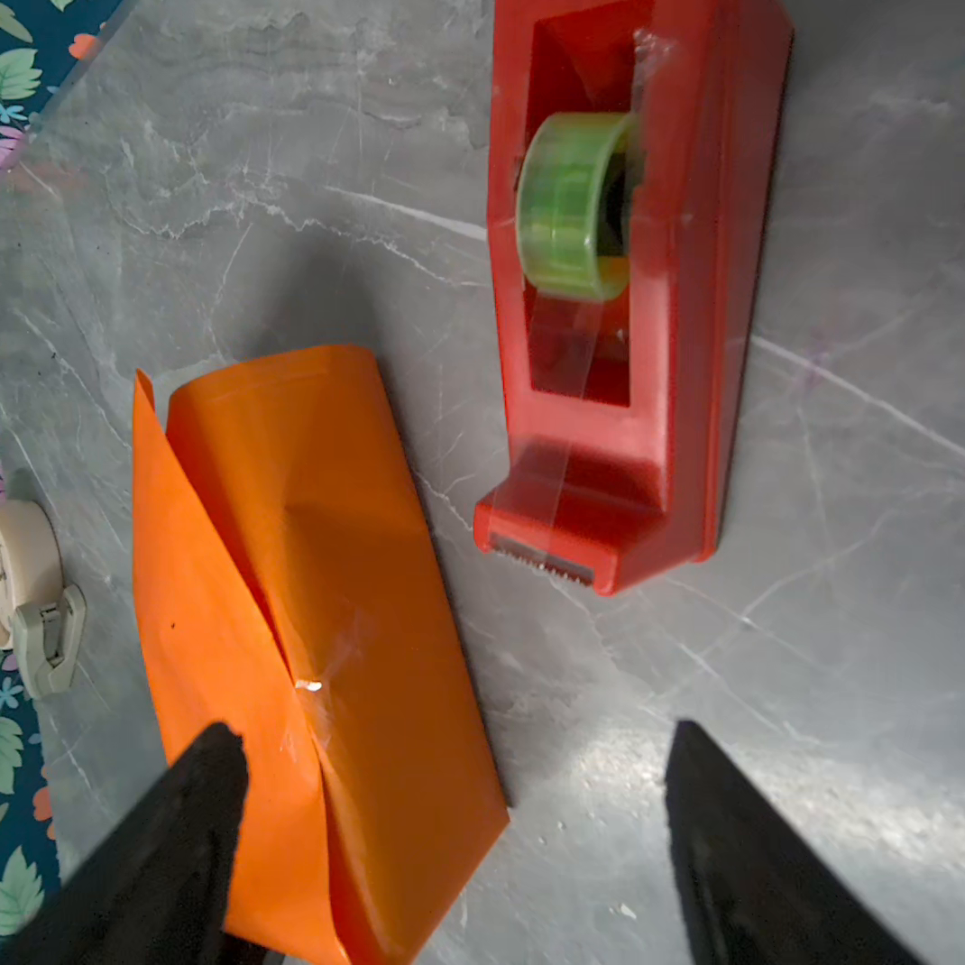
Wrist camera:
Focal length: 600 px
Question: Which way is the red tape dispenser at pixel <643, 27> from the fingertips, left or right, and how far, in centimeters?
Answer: 4.5 centimeters right, approximately.

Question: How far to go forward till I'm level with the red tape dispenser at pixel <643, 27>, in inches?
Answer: 3.7 inches ahead.

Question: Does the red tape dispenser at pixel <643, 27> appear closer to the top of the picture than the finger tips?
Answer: Yes.

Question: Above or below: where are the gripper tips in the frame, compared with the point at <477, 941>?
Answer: In the frame, the gripper tips are above the point at <477, 941>.

